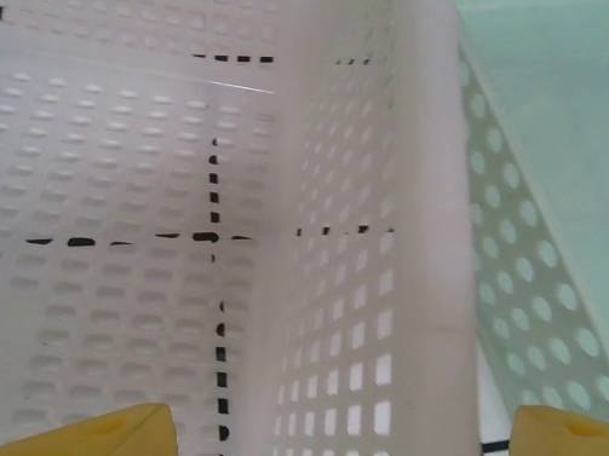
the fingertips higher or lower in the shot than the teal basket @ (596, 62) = lower
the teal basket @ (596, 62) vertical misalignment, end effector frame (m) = up by 0.05
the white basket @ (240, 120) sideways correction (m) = left by 0.05
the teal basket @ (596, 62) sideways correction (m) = right by 0.16
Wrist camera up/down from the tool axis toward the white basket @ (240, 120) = up
